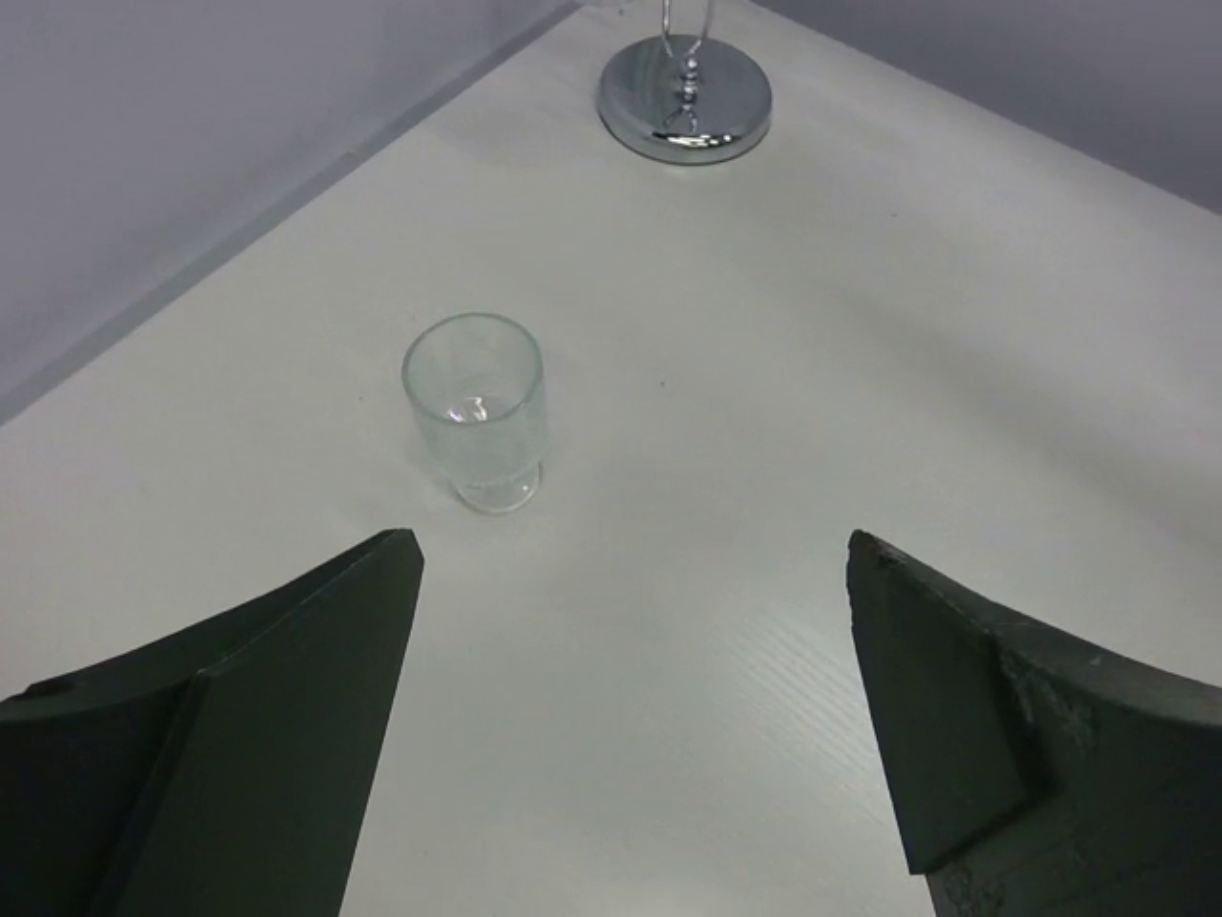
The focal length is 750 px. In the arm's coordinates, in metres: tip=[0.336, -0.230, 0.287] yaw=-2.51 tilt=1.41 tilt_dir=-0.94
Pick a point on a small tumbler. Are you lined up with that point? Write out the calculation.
Small tumbler: pixel (472, 371)
Going straight down, the gripper lands at: (620, 768)
Error right in the picture ≈ -0.081 m
Error up in the picture ≈ 0.184 m
Picture right, in the arm's axes = (cos(yaw), sin(yaw)) = (cos(-2.51), sin(-2.51)) = (-0.807, -0.590)
Picture up, in the arm's axes = (-sin(yaw), cos(yaw)) = (0.590, -0.807)
Move = error right × picture right + error up × picture up = -0.081 × (-0.807, -0.590) + 0.184 × (0.590, -0.807) = (0.174, -0.101) m
Goal = tip + move = (0.336, -0.230) + (0.174, -0.101) = (0.510, -0.331) m
Distance to move = √(0.174² + (-0.101)²) = 0.201 m
Lined up (within 0.02 m)? 0.201 ≥ 0.02, so no
